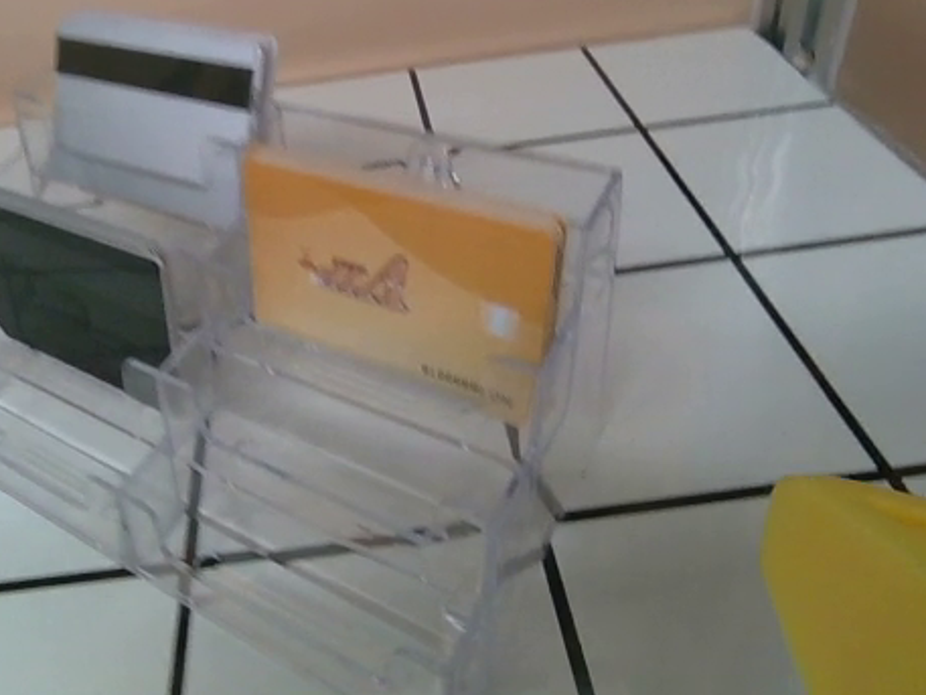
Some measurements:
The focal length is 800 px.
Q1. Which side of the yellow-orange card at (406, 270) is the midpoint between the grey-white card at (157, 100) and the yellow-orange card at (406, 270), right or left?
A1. Left

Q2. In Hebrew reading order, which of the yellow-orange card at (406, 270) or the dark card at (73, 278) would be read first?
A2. The yellow-orange card

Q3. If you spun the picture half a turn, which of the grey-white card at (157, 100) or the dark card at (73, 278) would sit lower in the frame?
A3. The grey-white card

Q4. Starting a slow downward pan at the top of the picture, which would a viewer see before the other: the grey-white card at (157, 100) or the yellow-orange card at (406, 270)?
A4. The grey-white card

